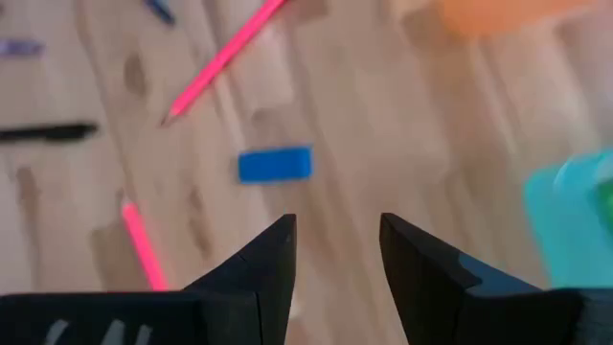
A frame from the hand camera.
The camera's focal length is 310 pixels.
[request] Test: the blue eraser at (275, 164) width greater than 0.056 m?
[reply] no
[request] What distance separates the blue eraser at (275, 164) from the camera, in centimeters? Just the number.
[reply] 21.6
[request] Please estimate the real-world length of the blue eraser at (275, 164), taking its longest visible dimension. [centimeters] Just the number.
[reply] 5.3
